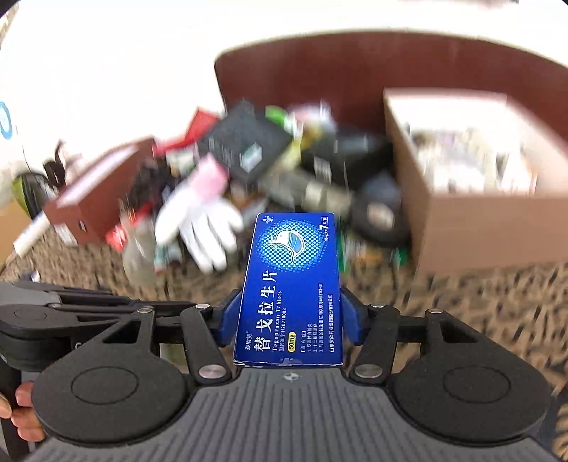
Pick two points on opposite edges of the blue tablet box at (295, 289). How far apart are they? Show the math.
Physical size ≈ 5.1 cm
Opposite edges: (243, 288), (340, 290)
Size in the image = sqrt((340 - 243)^2 + (290 - 288)^2) = 97 px
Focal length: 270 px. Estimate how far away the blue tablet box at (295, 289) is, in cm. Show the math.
Distance from the camera = focal length * physical size / size in the image = 270 * 5.1 / 97 = 14.2 cm
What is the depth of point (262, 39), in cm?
40.2
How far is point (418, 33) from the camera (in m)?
0.326
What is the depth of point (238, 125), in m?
0.351
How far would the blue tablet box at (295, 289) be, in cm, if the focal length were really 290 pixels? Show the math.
Distance from the camera = focal length * physical size / size in the image = 290 * 5.1 / 97 = 15.2 cm
